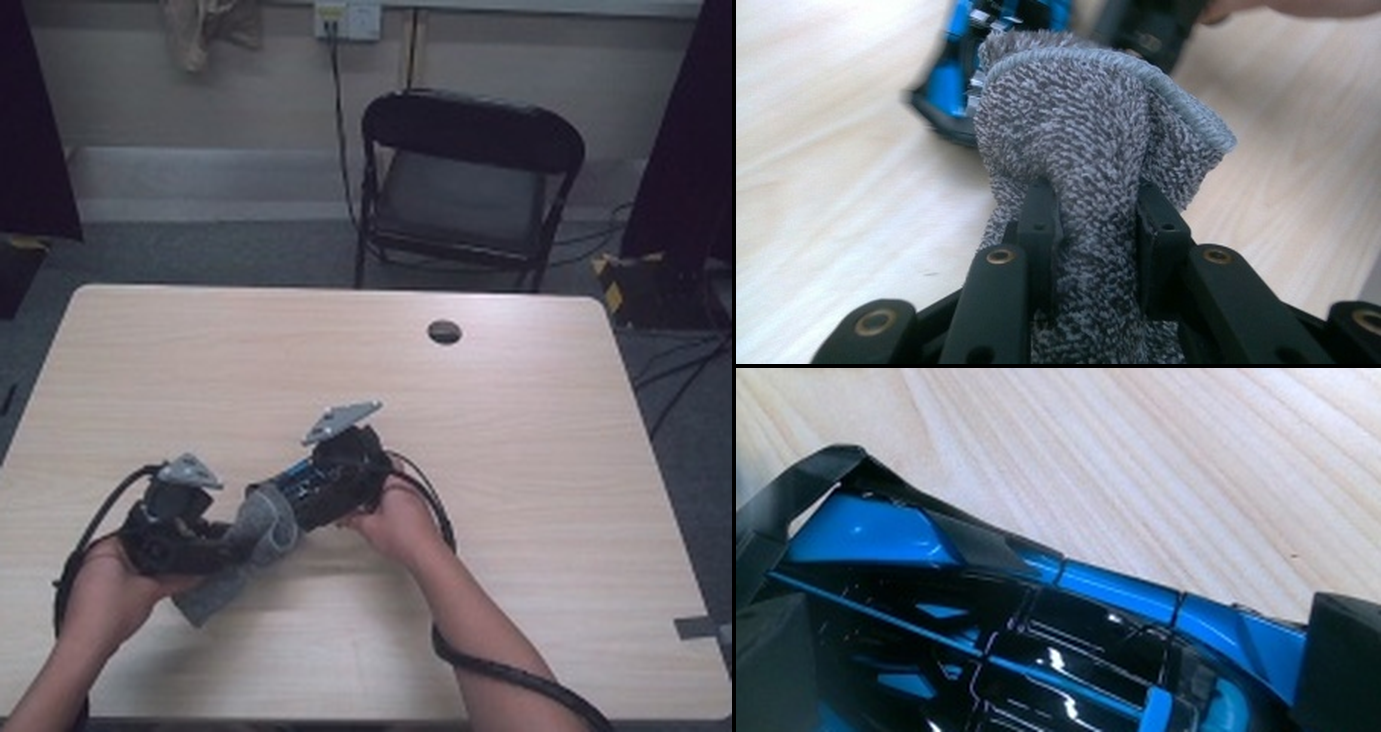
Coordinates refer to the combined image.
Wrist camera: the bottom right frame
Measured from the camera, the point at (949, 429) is 162 mm away.
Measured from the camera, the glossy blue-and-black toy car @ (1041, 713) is 84 mm away.
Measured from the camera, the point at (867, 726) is 82 mm away.
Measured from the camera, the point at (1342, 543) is 147 mm away.
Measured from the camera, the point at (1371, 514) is 152 mm away.
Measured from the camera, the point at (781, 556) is 98 mm away.
